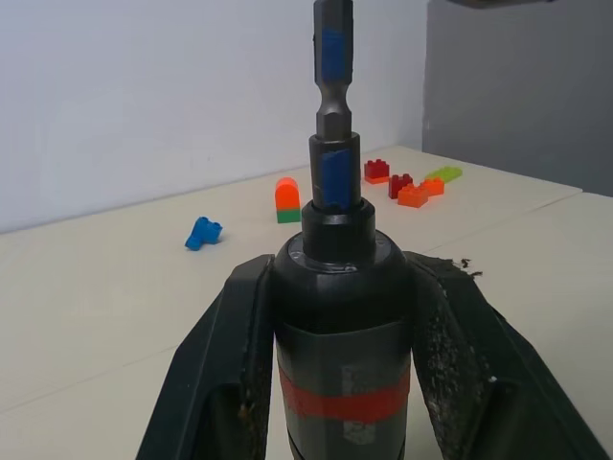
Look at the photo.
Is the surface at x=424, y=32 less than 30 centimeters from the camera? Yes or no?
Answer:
no
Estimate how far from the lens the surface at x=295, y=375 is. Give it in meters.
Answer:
0.087 meters
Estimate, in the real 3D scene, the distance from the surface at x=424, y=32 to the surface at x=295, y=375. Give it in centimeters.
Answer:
85.4 centimeters
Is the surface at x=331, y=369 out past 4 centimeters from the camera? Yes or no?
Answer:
yes
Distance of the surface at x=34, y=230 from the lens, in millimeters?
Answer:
556 millimeters
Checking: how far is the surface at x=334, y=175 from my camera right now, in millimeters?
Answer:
77 millimeters
